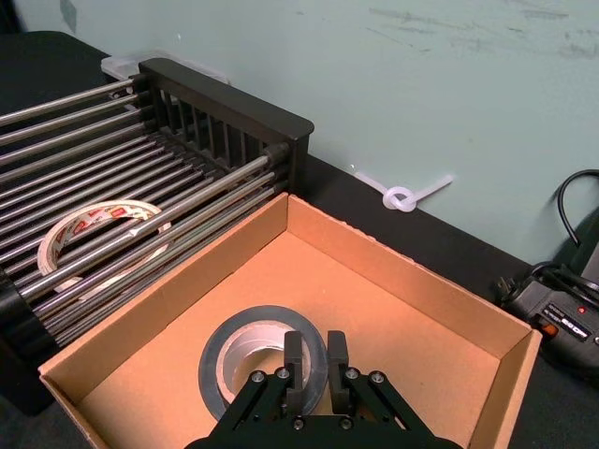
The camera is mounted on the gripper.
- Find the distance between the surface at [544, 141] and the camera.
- About 25.6 centimeters
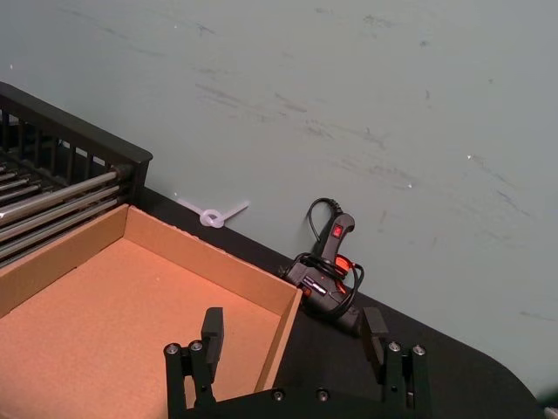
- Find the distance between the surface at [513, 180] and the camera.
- About 32.7 centimeters
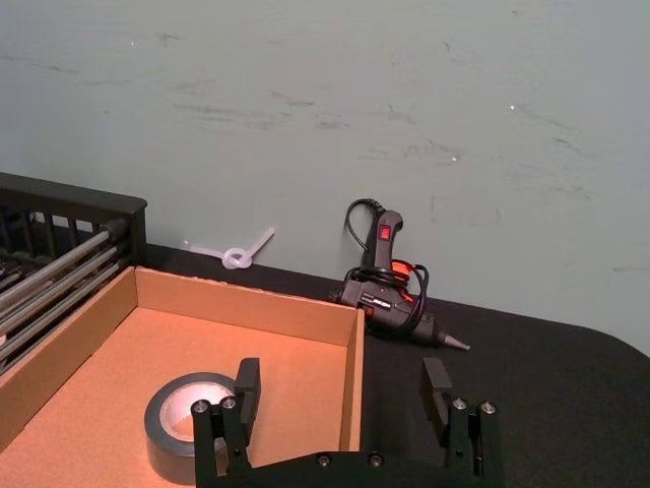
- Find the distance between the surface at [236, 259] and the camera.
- About 43.9 centimeters
